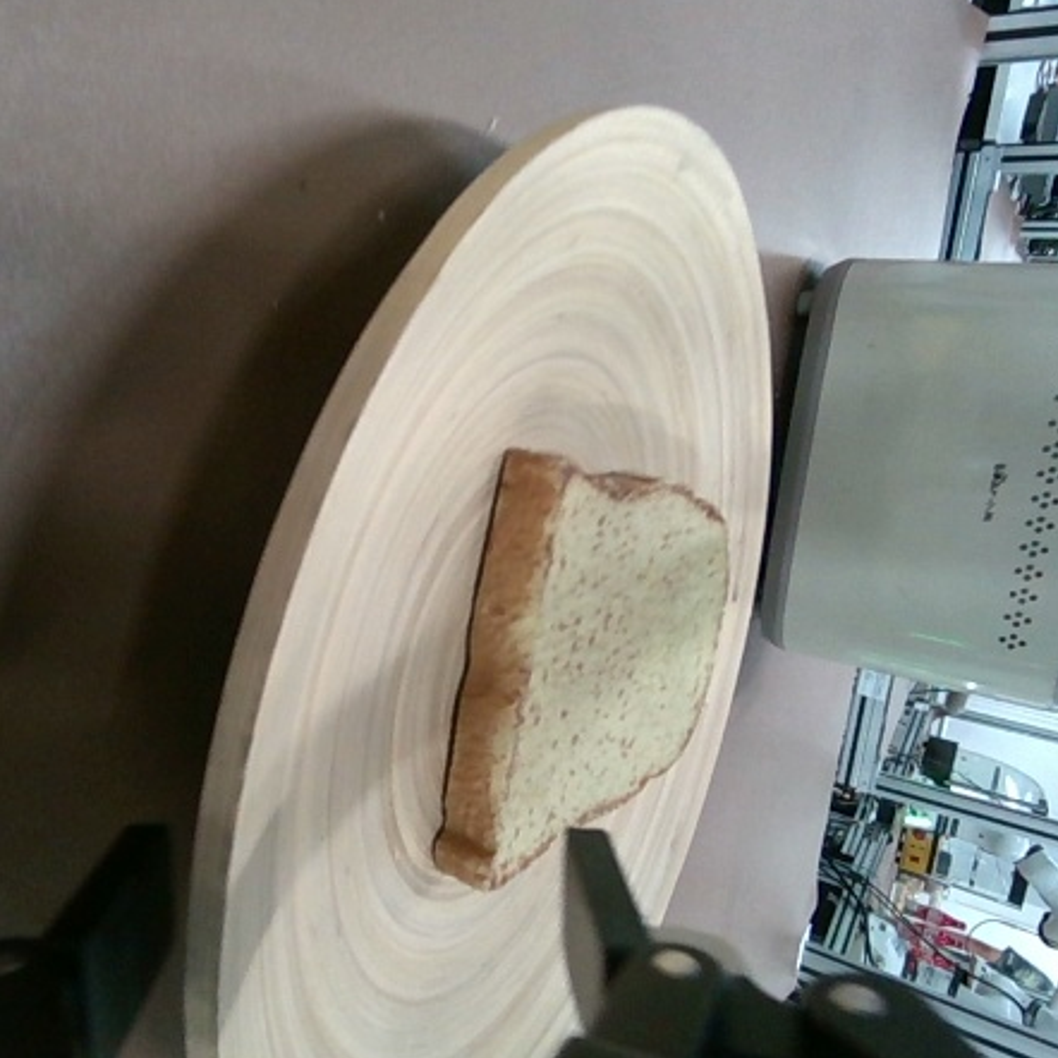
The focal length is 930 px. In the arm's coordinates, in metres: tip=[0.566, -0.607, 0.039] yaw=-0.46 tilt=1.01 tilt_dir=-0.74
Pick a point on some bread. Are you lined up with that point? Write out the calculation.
Bread: pixel (604, 566)
Going straight down, the gripper lands at: (309, 877)
Error right in the image ~ 0.115 m
Error up in the image ~ 0.028 m
Image right, in the arm's axes = (cos(yaw), sin(yaw)) = (cos(-0.46), sin(-0.46)) = (0.896, -0.444)
Image up, in the arm's axes = (-sin(yaw), cos(yaw)) = (0.444, 0.896)
Move = error right * image right + error up * image up = 0.115 * (0.896, -0.444) + 0.028 * (0.444, 0.896) = (0.115, -0.026) m
Goal = tip + move = (0.566, -0.607) + (0.115, -0.026) = (0.681, -0.633) m
Length of the move = sqrt(0.115**2 + (-0.026)**2) = 0.118 m
Lined up (within 0.02 m)? 0.118 >= 0.02, so no
